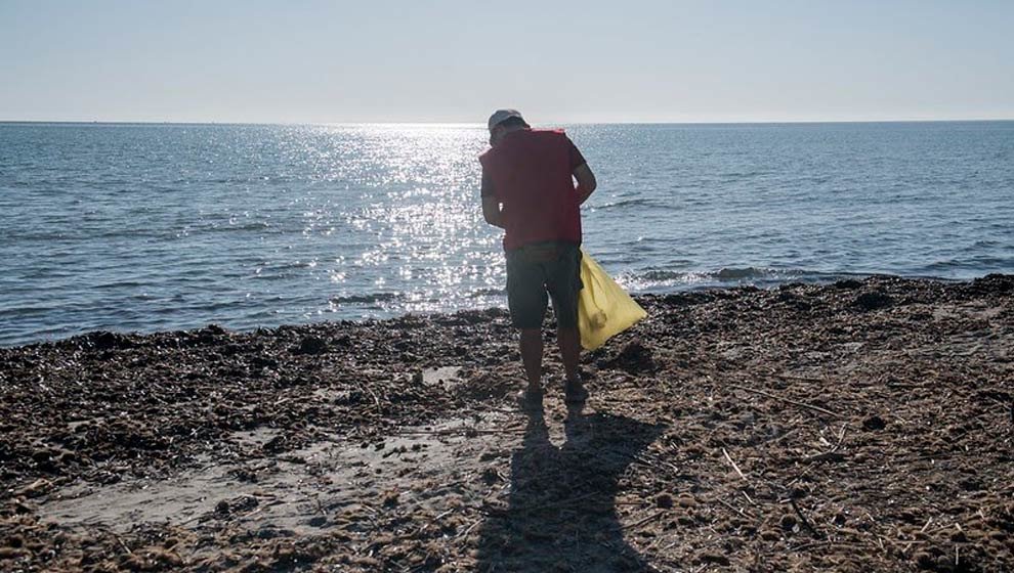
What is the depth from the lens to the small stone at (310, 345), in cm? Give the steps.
Opposite edges: (298, 344), (326, 346)
True size across the line of sight ≈ 29.7 cm
Apparent size = √((326 − 298)² + (346 − 344)²) = 28 px
Focal length ≈ 900 px
Depth = focal length × true size / apparent size = 900 × 29.7 / 28 = 954.6 cm
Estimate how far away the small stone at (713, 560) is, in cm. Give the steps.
Opposite edges: (699, 558), (729, 560)
True size across the line of sight ≈ 13.7 cm
Apparent size = √((729 − 699)² + (560 − 558)²) = 30 px
Depth = focal length × true size / apparent size = 900 × 13.7 / 30 = 411.0 cm
